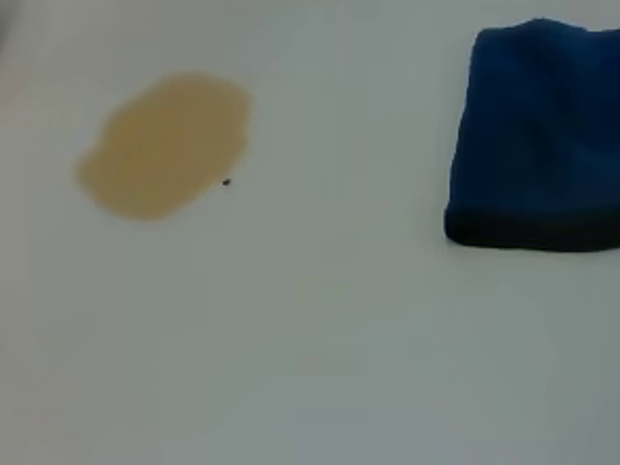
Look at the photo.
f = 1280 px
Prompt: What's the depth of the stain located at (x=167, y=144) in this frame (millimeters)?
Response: The depth of the stain located at (x=167, y=144) is 622 mm.

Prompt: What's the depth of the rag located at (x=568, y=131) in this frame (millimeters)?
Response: The depth of the rag located at (x=568, y=131) is 591 mm.

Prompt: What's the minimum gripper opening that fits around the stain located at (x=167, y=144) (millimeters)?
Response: Side to side, the width of the stain located at (x=167, y=144) is about 92 mm.

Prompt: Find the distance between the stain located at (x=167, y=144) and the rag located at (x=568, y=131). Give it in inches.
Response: The vector from the stain located at (x=167, y=144) to the rag located at (x=568, y=131) has a length of 7.6 in.

